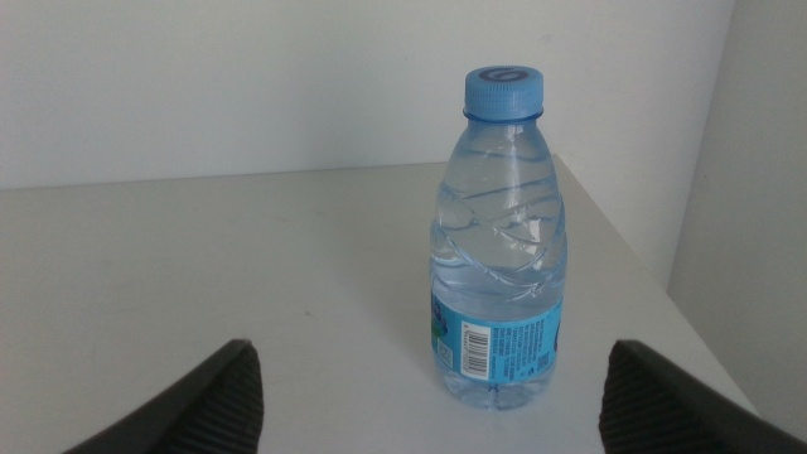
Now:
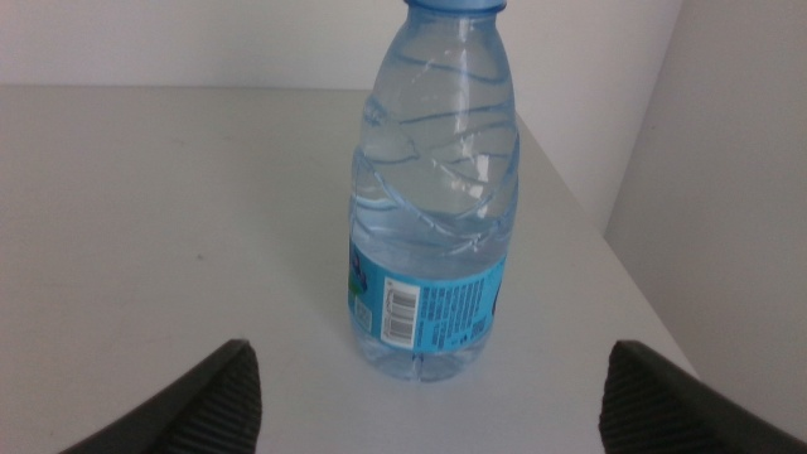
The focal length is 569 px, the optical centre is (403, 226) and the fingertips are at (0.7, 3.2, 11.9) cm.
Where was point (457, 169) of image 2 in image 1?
[514, 234]
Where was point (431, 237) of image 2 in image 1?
[497, 287]
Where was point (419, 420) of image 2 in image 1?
[497, 443]
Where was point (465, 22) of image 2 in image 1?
[512, 127]
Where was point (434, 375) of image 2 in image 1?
[507, 403]
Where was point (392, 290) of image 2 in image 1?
[468, 331]
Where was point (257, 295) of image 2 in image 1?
[355, 342]
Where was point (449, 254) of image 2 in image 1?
[512, 300]
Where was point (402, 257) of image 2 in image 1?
[475, 305]
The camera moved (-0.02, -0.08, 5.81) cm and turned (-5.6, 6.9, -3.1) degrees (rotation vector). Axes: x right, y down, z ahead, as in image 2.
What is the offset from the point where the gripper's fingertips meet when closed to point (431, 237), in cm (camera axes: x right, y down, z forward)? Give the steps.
In image 1: (497, 287)
Lens distortion: small
Corrected for the turn = (497, 287) rotated by (5.6, -6.9, 3.1) degrees = (425, 234)
Disparity in x = 425 - 431 = -6 px, too small to triangulate
Depth by eye ≈ 20.6 cm
Right of the camera = (x - centre x) · depth / focal length = (431 - 403) · 20.6 / 569 = 1.0 cm
Down from the camera = (y - centre y) · depth / focal length = (237 - 226) · 20.6 / 569 = 0.4 cm
From the fingertips = (right, down, depth) - fingertips = (1.0, 0.4, 20.6) - (0.7, 3.2, 11.9) = (0.3, -2.8, 8.7) cm
Between the fingers? no
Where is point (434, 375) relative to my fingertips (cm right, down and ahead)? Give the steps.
In image 1: (507, 403)
Lens distortion: small
Corrected for the turn = (507, 403) rotated by (5.6, -6.9, 3.1) degrees = (428, 345)
Disparity in y = 345 - 375 = -30 px
Pixels from centre = 345 - 226 = 119 px
Depth = (focal length · move down - pixels from centre · move ahead) / disparity = (569 · (-0.08) - 119 · 5.81) / (-30) = (-45.52 - 691.39) / (-30) = -736.91 / (-30) = 24.6 cm
Right of the camera = (x - centre x) · depth / focal length = (434 - 403) · 24.6 / 569 = 1.3 cm
Down from the camera = (y - centre y) · depth / focal length = (375 - 226) · 24.6 / 569 = 6.4 cm
From the fingertips = (right, down, depth) - fingertips = (1.3, 6.4, 24.6) - (0.7, 3.2, 11.9) = (0.6, 3.2, 12.7) cm
Between the fingers? no
